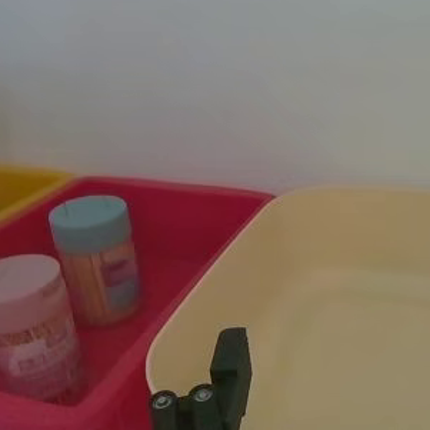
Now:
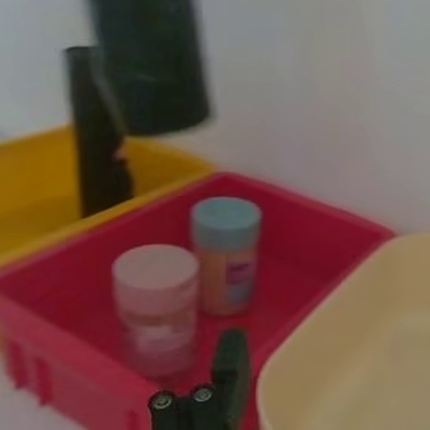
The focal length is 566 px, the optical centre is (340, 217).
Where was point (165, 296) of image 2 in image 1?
[26, 306]
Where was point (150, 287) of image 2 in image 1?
[7, 300]
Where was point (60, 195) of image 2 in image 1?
out of view
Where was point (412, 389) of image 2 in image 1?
[323, 343]
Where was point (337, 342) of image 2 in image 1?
[235, 313]
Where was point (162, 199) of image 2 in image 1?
[13, 214]
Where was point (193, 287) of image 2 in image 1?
[60, 291]
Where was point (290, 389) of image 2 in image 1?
[190, 369]
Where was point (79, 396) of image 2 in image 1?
out of view
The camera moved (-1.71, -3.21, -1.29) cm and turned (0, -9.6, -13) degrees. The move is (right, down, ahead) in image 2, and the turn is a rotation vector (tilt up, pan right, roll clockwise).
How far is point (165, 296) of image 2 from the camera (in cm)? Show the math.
Match in image 1: (26, 306)
Lens distortion: small
Without the rotation = (26, 306) rotated by (0, 9.6, 13) degrees = (129, 242)
Shift in y = 242 - 296 = -54 px
Pixels from centre = 242 - 217 = 25 px
Depth = (focal length · move down - pixels from centre · move ahead) / shift = (566 · (-3.21) - 25 · (-1.29)) / (-54) = (-1816.86 - (-32.25)) / (-54) = -1784.61 / (-54) = 33.0 cm
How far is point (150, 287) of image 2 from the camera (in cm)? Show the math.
Match in image 1: (7, 300)
Lens distortion: too large to triangulate
Depth ≈ 32.6 cm
